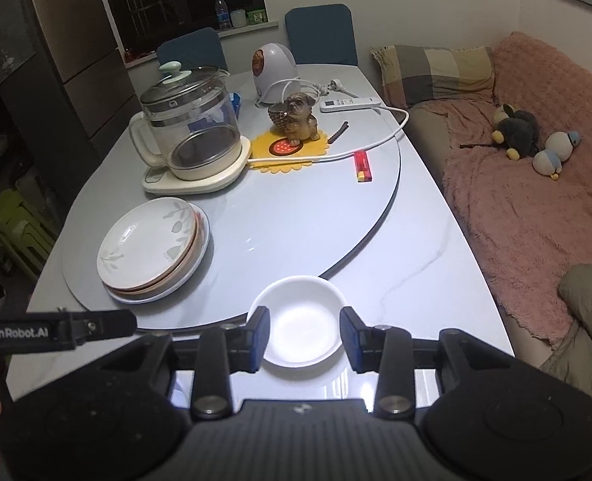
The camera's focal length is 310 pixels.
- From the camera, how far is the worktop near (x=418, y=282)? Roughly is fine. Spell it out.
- forty-one centimetres
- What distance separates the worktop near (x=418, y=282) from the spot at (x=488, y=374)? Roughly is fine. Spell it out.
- thirty-seven centimetres
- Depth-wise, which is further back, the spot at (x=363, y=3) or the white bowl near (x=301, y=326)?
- the spot at (x=363, y=3)
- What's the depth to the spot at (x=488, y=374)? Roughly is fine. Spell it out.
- six centimetres
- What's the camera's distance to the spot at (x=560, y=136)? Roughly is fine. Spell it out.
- ninety-four centimetres
